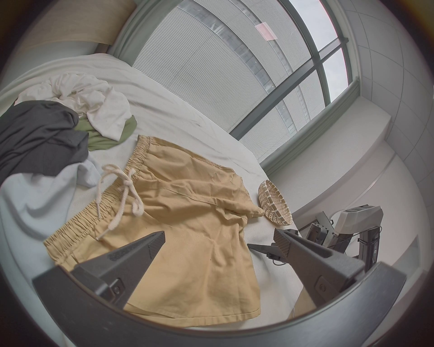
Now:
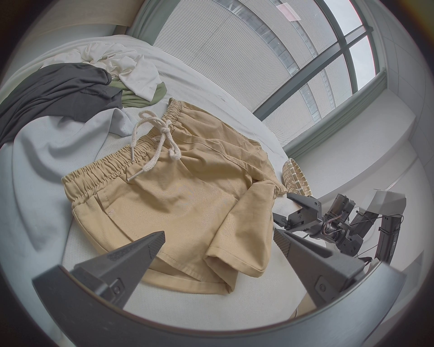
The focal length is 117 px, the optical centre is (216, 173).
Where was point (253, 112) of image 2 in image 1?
[231, 132]
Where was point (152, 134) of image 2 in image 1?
[117, 183]
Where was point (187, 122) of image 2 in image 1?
[153, 165]
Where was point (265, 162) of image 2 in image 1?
[238, 190]
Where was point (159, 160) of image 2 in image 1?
[123, 215]
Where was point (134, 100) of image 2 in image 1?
[101, 142]
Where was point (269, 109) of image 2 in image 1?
[247, 126]
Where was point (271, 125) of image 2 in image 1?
[248, 142]
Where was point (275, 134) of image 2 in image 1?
[252, 151]
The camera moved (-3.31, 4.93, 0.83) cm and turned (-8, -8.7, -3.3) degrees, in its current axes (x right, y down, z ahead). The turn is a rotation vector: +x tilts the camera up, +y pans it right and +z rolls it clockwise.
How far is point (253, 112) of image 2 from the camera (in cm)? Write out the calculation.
In image 1: (231, 132)
Lens distortion: too large to triangulate
Depth by eye ~ 132.6 cm
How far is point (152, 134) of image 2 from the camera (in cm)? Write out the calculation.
In image 1: (117, 183)
Lens distortion: too large to triangulate
Depth by eye ~ 17.1 cm
